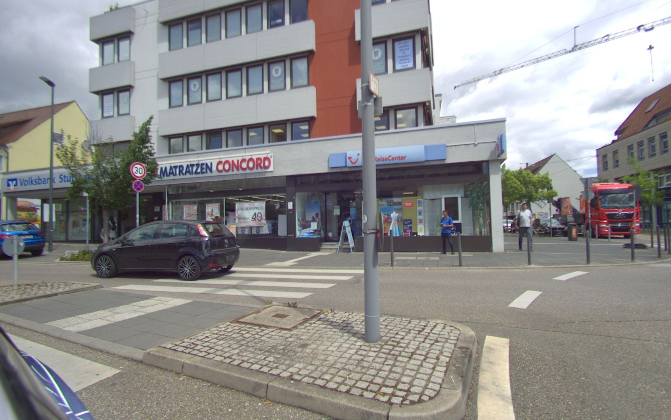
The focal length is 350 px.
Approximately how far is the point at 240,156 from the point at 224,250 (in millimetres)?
9221

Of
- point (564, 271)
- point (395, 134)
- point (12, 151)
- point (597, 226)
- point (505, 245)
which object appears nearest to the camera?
point (564, 271)

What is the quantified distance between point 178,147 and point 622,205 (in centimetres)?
3044

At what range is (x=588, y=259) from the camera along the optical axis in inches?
418

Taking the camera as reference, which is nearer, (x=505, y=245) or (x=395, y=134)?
(x=505, y=245)

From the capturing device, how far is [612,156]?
145 feet

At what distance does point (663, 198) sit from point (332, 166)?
3416 cm

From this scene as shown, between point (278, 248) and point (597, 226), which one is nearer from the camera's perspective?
point (278, 248)

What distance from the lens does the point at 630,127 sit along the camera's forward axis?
144 ft

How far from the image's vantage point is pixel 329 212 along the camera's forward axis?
1858 cm

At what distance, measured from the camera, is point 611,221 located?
23805 mm

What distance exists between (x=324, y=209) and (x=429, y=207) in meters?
5.97

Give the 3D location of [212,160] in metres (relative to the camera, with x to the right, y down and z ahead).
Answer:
(-5.81, -2.32, 17.15)

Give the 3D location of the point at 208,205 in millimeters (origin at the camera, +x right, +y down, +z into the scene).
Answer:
(-7397, -200, 21190)

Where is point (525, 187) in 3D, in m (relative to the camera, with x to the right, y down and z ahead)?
(14.27, -1.52, 25.53)

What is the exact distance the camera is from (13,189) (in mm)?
21826

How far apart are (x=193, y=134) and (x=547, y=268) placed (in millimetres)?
19813

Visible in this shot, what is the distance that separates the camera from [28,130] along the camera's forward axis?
3164 cm

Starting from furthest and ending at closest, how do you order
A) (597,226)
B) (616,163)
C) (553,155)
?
(553,155)
(616,163)
(597,226)

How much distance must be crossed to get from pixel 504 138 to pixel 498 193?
6.77 feet

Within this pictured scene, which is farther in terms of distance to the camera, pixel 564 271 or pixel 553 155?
pixel 553 155

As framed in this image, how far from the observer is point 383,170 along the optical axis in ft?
49.9

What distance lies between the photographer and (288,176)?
637 inches
